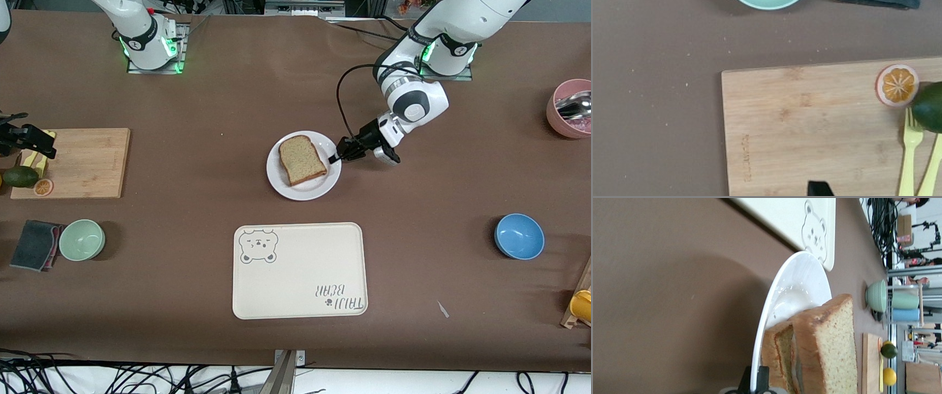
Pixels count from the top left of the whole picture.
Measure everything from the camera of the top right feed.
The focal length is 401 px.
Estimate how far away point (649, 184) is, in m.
0.562
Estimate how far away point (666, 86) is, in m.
0.542
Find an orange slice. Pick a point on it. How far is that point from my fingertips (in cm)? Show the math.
Where the fingertips would meet: pixel (693, 190), depth ≈ 16.4 cm
Orange slice: pixel (898, 86), depth ≈ 53.1 cm
Ahead = object depth − fingertip depth = 53.1 − 16.4 = 36.7 cm
Right of the fingertips ≈ 24.9 cm
Down from the fingertips ≈ -0.5 cm
Straight-line distance = √(ahead² + right² + down²) = √(36.7² + 24.9² + (-0.5)²) = 44.4 cm
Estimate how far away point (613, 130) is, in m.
0.550
